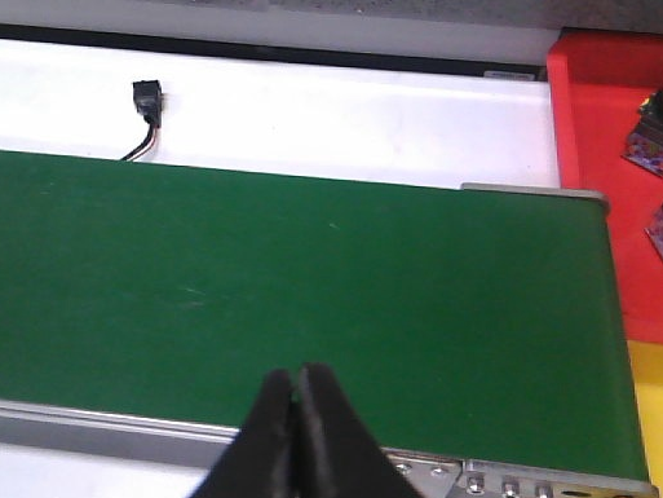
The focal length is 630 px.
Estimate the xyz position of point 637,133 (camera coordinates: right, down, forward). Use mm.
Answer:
(202, -76, 436)

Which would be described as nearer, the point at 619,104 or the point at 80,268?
the point at 80,268

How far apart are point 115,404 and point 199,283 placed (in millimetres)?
70

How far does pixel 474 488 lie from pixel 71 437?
0.194 meters

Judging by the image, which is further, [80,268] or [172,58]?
[172,58]

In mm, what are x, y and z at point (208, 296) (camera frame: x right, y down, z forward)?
(-62, 24, 317)

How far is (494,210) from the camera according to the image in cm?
34.7

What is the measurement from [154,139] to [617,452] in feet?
1.167

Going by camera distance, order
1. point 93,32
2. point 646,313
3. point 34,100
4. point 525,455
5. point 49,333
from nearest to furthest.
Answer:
1. point 525,455
2. point 49,333
3. point 646,313
4. point 34,100
5. point 93,32

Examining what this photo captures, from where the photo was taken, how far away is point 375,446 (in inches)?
3.38

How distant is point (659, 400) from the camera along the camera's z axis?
35.9cm

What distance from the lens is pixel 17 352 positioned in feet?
0.982

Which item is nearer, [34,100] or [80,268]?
[80,268]

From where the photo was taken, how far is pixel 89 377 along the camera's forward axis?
29.3cm

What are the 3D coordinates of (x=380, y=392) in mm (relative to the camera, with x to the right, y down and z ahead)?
(22, 65, 291)

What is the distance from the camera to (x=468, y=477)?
276 millimetres

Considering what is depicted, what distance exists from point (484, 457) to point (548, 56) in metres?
0.319

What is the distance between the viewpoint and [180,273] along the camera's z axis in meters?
0.324

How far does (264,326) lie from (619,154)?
0.971 feet

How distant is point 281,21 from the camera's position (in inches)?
19.27

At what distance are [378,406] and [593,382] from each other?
9.7 cm

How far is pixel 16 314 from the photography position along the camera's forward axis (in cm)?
31.0

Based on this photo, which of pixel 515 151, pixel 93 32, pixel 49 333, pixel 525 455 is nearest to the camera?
pixel 525 455
